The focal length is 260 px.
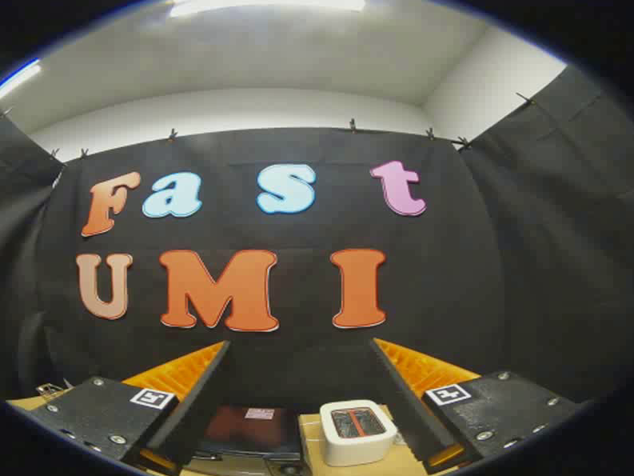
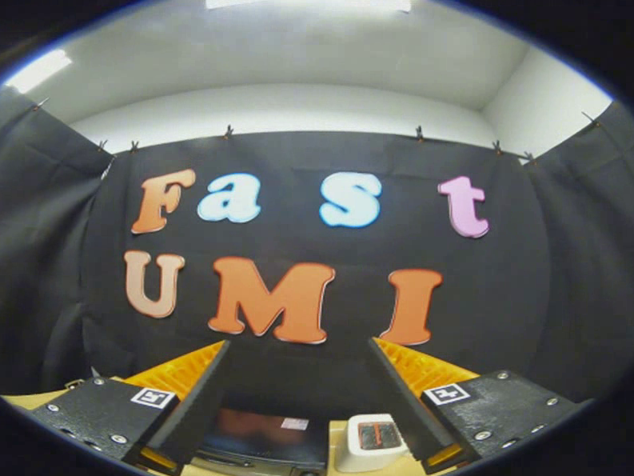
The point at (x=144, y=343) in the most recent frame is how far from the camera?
The camera depth at the point at (x=144, y=343) in the most recent frame is 29.3 inches.
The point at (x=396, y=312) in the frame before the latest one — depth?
The point at (x=396, y=312) in the frame before the latest one is at a depth of 30.4 inches.
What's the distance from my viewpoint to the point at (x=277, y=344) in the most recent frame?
The point at (x=277, y=344) in the most recent frame sits 28.3 inches from the camera.
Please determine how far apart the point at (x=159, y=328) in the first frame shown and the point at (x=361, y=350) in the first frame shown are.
A string stretched from the point at (x=159, y=328) in the first frame shown to the point at (x=361, y=350) in the first frame shown would measure 25.1 inches.
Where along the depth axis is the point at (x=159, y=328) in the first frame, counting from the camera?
The range from the camera to the point at (x=159, y=328) in the first frame is 26.3 inches.
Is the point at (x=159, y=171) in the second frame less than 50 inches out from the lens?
Yes.
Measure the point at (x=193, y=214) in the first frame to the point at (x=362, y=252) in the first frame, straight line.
distance from the point at (x=193, y=214) in the first frame to the point at (x=362, y=252) in the first frame is roughly 22.4 inches
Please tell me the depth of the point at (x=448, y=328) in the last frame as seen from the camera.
The camera depth at the point at (x=448, y=328) in the last frame is 28.2 inches.
